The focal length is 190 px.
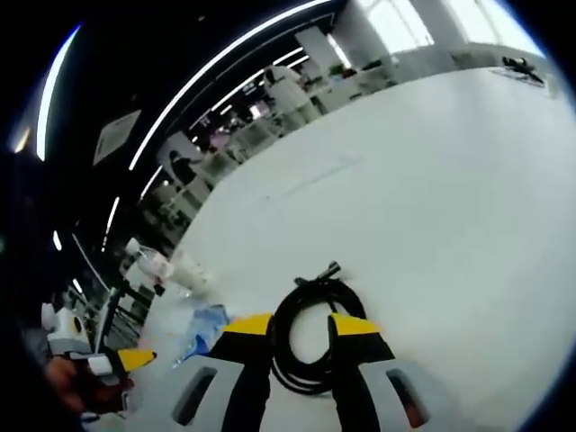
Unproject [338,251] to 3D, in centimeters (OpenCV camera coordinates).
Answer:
(4.9, 3.0, 22.0)

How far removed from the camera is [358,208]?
25.0cm

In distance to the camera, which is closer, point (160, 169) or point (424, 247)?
point (424, 247)

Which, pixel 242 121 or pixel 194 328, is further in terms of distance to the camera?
pixel 242 121

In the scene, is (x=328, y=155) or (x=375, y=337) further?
(x=328, y=155)

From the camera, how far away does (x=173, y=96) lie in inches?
98.92

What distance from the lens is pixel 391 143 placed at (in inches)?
12.23

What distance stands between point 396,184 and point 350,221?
86 millimetres

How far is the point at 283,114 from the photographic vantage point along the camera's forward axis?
90.55 inches

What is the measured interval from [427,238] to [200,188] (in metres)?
3.431

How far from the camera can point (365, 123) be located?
44.6cm

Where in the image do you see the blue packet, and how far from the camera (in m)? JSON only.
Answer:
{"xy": [206, 326], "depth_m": 0.236}

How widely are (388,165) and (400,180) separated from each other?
2.04 inches

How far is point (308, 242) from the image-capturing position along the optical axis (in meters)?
0.261

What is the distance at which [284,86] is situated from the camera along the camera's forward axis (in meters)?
1.935

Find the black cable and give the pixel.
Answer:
(310,337)

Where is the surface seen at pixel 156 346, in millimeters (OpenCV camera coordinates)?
(-335, 288, 293)

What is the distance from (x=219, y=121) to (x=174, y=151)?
3.092ft

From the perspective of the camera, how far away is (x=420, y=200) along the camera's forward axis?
0.638ft
